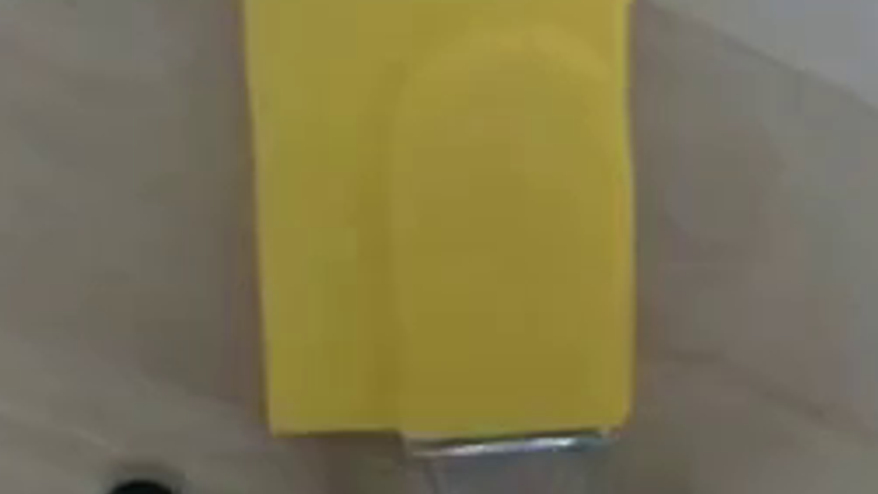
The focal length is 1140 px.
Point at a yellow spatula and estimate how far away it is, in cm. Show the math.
Location: (442, 75)
Opposite edges: (246, 82), (627, 82)
Size in pixels = 627 - 246 = 381 px
Real size ~ 3.0 cm
Distance = focal length * real size / size in pixels = 1140 * 3.0 / 381 = 9.0 cm
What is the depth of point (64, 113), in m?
0.09
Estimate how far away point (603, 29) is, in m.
0.09
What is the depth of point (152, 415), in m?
0.10
